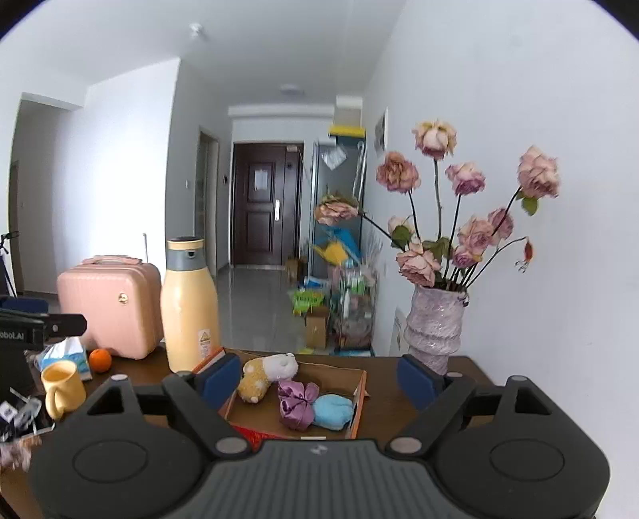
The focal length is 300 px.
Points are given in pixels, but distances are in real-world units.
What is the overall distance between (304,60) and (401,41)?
55.40 inches

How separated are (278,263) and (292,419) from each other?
4585mm

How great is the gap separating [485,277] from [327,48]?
2.650 metres

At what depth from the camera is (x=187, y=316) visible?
59.7cm

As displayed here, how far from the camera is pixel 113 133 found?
227.9 cm

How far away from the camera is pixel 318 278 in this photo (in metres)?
3.250

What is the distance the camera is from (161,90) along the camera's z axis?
7.200 ft

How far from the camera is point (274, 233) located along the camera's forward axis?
15.820 feet

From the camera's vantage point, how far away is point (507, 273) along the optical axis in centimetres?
64.2

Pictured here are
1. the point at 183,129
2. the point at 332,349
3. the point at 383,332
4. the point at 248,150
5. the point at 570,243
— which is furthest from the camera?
the point at 248,150

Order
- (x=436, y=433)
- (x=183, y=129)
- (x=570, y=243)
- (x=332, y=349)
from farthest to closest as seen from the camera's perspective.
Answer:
(x=183, y=129) > (x=332, y=349) > (x=570, y=243) > (x=436, y=433)

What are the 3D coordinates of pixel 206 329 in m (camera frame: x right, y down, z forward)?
(-0.256, 0.096, 0.623)

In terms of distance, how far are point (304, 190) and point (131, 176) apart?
9.166 feet

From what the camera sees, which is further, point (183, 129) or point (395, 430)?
point (183, 129)

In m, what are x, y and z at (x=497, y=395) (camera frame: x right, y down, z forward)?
(0.060, 0.038, 0.084)

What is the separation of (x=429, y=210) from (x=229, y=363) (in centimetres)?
127.4

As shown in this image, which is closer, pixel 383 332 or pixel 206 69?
pixel 383 332

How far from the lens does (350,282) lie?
2.166 meters

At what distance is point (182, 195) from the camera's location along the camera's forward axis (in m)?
2.927

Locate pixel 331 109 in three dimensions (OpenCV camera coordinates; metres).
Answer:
(0.155, -2.725, 4.019)

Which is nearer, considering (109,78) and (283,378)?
(283,378)

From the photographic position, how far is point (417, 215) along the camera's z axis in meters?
1.377

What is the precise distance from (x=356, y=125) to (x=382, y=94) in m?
1.319
